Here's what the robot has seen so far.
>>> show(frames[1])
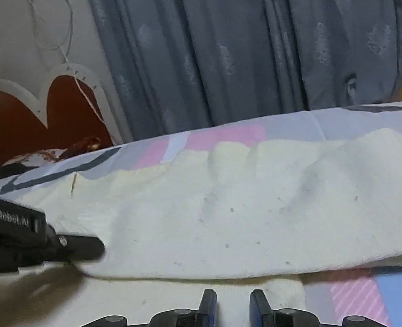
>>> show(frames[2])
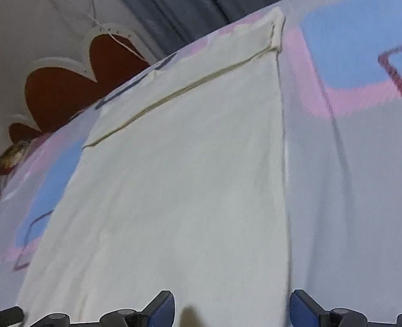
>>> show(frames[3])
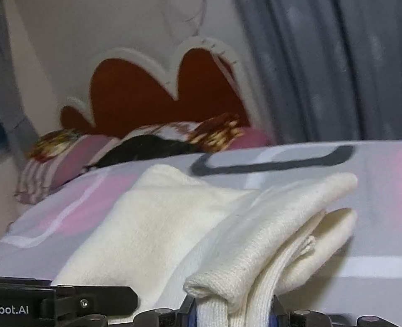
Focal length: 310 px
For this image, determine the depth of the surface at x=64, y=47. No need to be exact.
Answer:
1816 millimeters
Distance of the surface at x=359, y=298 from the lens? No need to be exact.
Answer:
202 millimeters
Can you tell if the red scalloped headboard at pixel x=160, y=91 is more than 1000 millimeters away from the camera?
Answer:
Yes
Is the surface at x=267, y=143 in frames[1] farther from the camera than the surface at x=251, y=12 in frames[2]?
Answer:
No
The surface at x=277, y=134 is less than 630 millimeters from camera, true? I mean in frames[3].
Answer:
No
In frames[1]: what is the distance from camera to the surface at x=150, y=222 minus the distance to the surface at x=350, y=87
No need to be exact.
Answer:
-828 millimeters
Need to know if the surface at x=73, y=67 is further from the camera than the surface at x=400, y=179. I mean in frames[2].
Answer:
Yes
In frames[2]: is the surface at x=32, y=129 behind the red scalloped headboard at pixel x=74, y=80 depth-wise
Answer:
Yes
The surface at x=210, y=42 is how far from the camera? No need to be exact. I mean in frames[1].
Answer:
1163 millimeters
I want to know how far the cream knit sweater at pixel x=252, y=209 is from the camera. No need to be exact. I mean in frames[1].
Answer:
189 millimeters
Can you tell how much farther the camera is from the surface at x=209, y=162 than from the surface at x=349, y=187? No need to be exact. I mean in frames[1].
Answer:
145 millimeters
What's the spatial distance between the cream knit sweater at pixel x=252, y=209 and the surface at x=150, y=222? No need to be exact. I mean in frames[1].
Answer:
74 millimeters
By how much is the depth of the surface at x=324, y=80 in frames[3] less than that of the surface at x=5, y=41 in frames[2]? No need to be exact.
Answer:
576 millimeters
